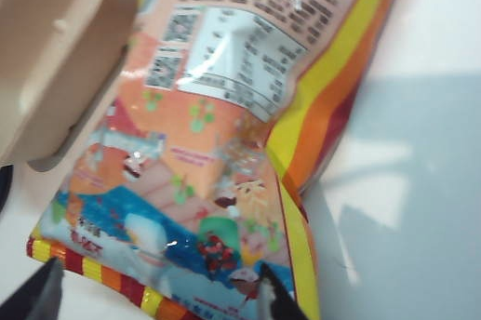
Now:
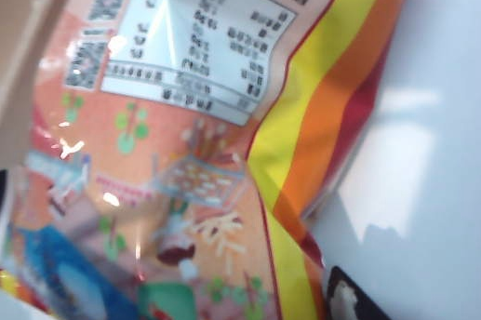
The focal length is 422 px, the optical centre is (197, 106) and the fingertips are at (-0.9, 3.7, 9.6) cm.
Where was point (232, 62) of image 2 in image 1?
[264, 78]
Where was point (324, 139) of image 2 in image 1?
[315, 139]
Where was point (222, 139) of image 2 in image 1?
[253, 130]
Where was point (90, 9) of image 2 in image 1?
[164, 33]
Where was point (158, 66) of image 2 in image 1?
[222, 76]
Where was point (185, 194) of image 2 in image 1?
[231, 164]
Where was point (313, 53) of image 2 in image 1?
[313, 77]
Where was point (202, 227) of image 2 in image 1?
[240, 187]
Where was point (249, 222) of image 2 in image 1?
[269, 187]
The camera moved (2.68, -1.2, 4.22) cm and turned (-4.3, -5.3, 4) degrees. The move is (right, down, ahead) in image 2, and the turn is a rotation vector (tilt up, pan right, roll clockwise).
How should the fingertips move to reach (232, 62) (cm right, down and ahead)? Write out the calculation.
Same point in image 1: (264, 78)
Lens distortion: small
With the camera's turn undone = (264, 78) rotated by (4.3, 5.3, -4) degrees = (302, 39)
Disparity in x = 302 - 232 = 70 px
Pixels from centre = 302 - 197 = 105 px
Depth = (focal length * move right - pixels from centre * move ahead) / disparity = (422 * 2.68 - 105 * 4.22) / 70 = (1130.96 - 443.1) / 70 = 687.86 / 70 = 9.8 cm
Right of the camera = (x - centre x) * depth / focal length = (232 - 197) * 9.8 / 422 = 0.8 cm
Down from the camera = (y - centre y) * depth / focal length = (62 - 106) * 9.8 / 422 = -1.0 cm
Offset = (right, down, depth) - fingertips = (0.8, -1.0, 9.8) - (-0.9, 3.7, 9.6) = (1.7, -4.7, 0.2) cm
Would the fingertips close on that exact spot? no
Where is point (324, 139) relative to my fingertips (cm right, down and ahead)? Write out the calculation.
Same point in image 1: (315, 139)
Lens distortion: small
With the camera's turn undone = (315, 139) rotated by (4.3, 5.3, -4) degrees = (359, 98)
Disparity in y = 98 - 139 = -41 px
Pixels from centre = 98 - 106 = -8 px
Depth = (focal length * move down - pixels from centre * move ahead) / disparity = (422 * (-1.2) - (-8) * 4.22) / (-41) = (-506.4 - (-33.76)) / (-41) = -472.64 / (-41) = 11.5 cm
Right of the camera = (x - centre x) * depth / focal length = (324 - 197) * 11.5 / 422 = 3.5 cm
Down from the camera = (y - centre y) * depth / focal length = (139 - 106) * 11.5 / 422 = 0.9 cm
Offset = (right, down, depth) - fingertips = (3.5, 0.9, 11.5) - (-0.9, 3.7, 9.6) = (4.4, -2.8, 1.9) cm
Would the fingertips close on that exact spot? no
